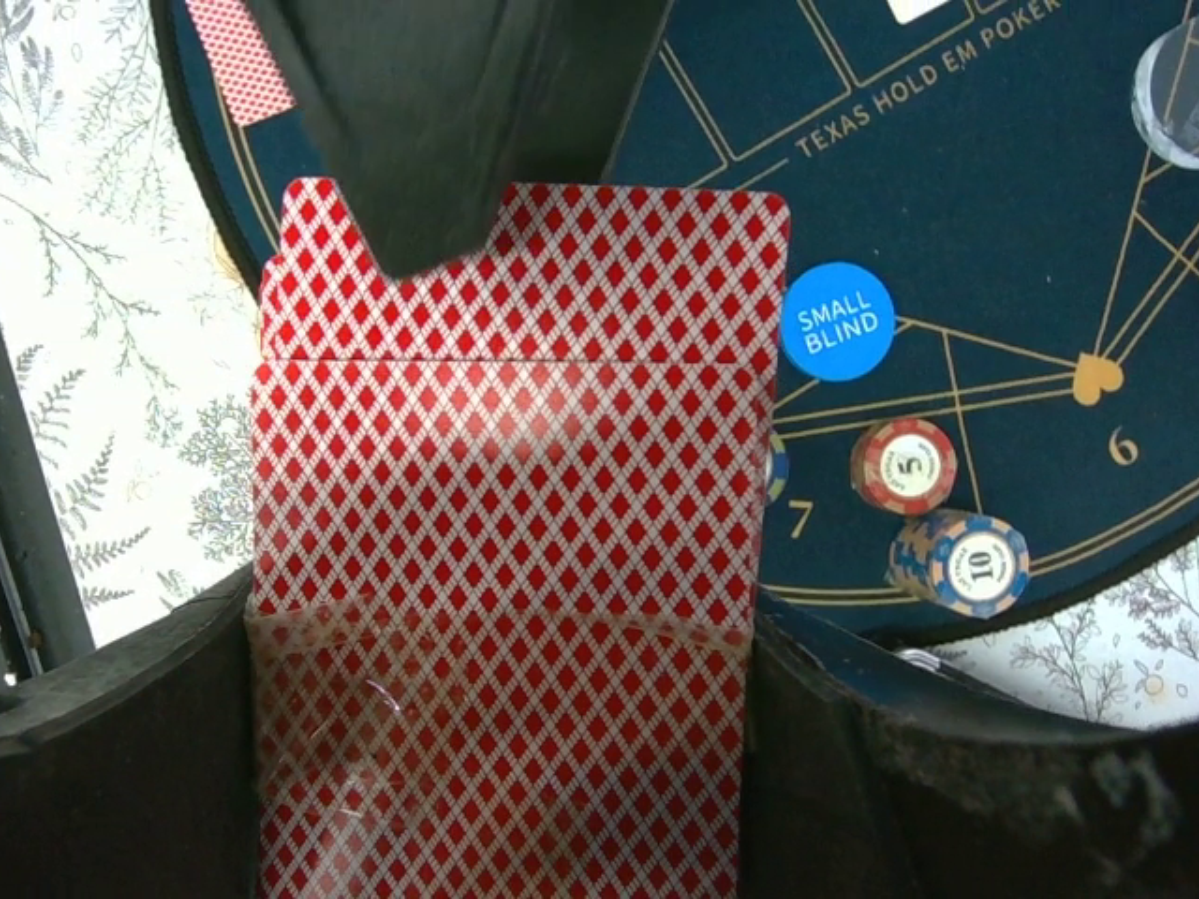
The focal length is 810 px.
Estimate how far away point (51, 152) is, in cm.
33.4
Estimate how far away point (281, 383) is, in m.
0.106
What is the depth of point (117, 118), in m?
0.335
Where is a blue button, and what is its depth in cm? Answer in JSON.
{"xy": [834, 304], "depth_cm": 34.4}
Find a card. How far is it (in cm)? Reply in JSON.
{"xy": [626, 272], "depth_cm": 10.2}
